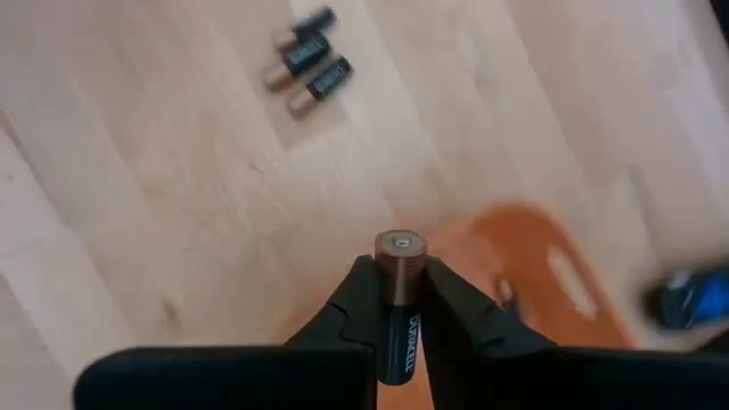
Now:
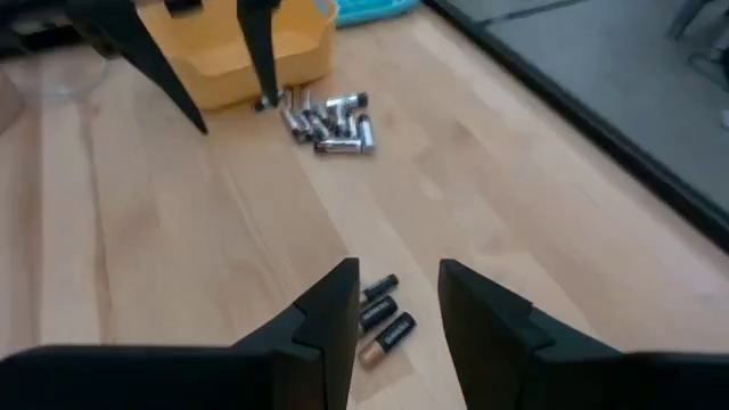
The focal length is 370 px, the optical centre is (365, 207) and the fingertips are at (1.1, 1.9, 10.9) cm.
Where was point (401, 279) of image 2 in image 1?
[340, 19]
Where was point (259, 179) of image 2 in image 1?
out of view
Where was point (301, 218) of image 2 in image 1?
out of view
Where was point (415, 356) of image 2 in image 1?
[349, 105]
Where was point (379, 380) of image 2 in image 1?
[310, 128]
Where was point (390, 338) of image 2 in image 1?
[322, 86]
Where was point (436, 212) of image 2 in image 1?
out of view
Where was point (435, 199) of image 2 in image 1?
out of view
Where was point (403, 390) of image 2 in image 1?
[334, 139]
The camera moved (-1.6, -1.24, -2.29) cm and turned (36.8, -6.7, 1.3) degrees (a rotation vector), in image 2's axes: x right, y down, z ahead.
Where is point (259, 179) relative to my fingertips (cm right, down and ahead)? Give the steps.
In image 1: out of view, so can't triangulate
Estimated depth ≈ 34.8 cm
Right of the camera = (x - centre x) * depth / focal length = (259 - 365) * 34.8 / 370 = -10.0 cm
Down from the camera = (y - centre y) * depth / focal length = (179 - 207) * 34.8 / 370 = -2.6 cm
From the fingertips = (right, down, depth) - fingertips = (-10.0, -2.6, 34.8) - (1.1, 1.9, 10.9) = (-11.1, -4.5, 23.9) cm
Between the fingers? no
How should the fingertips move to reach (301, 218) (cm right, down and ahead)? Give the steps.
In image 1: out of view, so can't triangulate
Estimated depth ≈ 32.3 cm
Right of the camera = (x - centre x) * depth / focal length = (301 - 365) * 32.3 / 370 = -5.6 cm
Down from the camera = (y - centre y) * depth / focal length = (218 - 207) * 32.3 / 370 = 1.0 cm
From the fingertips = (right, down, depth) - fingertips = (-5.6, 1.0, 32.3) - (1.1, 1.9, 10.9) = (-6.7, -0.9, 21.4) cm
Between the fingers? no
